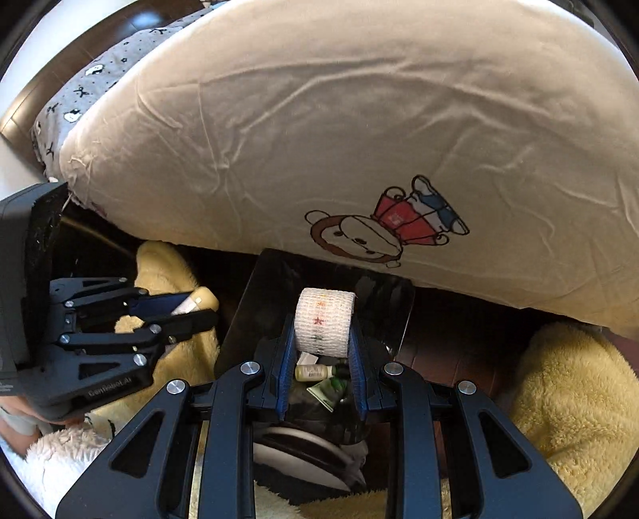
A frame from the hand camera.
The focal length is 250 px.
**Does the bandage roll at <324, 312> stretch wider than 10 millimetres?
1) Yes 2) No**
1) Yes

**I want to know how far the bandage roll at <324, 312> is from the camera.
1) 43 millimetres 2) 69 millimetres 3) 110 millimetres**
3) 110 millimetres

